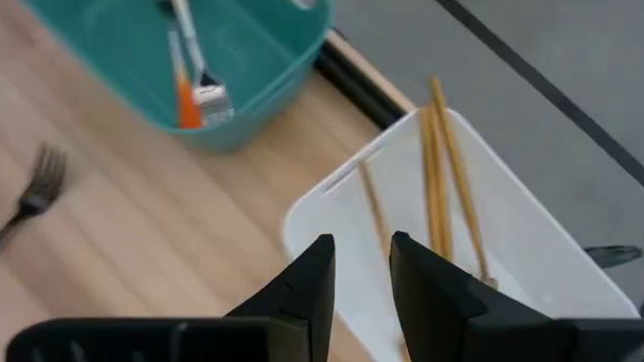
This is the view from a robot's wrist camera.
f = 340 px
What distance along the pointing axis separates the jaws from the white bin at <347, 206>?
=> The approach depth from the fingertips to the white bin at <347, 206> is about 0.155 m.
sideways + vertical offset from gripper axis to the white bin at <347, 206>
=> To line the gripper up with the white bin at <347, 206> in its own frame, it should move 0.001 m to the right and 0.056 m down.
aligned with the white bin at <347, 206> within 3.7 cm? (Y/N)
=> N.
